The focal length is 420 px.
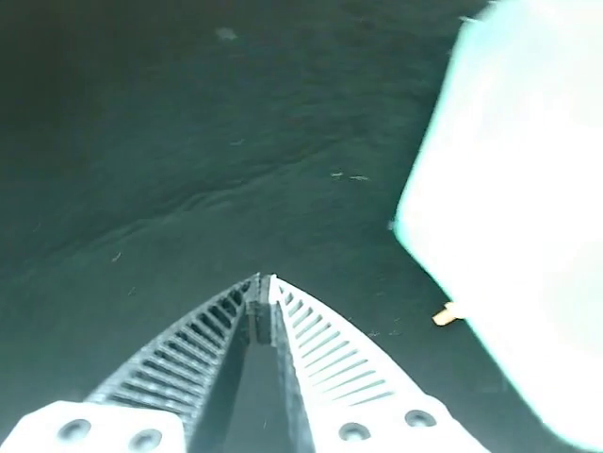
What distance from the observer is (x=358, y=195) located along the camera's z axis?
264mm

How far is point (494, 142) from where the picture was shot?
0.819ft

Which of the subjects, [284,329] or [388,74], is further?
[388,74]

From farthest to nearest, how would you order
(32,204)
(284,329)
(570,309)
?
(32,204), (570,309), (284,329)

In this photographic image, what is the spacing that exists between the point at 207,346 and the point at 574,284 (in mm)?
220

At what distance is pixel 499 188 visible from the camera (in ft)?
0.81

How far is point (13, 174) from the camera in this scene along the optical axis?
0.32 m

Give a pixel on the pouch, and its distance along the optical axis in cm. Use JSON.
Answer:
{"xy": [509, 217], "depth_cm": 24.6}

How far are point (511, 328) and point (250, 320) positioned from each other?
0.18m

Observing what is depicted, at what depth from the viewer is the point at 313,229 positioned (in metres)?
0.27

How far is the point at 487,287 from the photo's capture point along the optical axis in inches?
9.67

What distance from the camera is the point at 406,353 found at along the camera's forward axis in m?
0.25

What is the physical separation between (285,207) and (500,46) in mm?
160

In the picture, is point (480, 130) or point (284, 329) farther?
point (480, 130)

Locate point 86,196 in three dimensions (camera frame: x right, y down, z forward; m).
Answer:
(-0.153, -0.019, 0.305)

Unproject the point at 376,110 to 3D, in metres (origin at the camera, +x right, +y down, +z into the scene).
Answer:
(0.047, -0.070, 0.265)

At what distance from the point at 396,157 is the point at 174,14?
0.18m

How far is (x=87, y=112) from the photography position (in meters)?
0.31
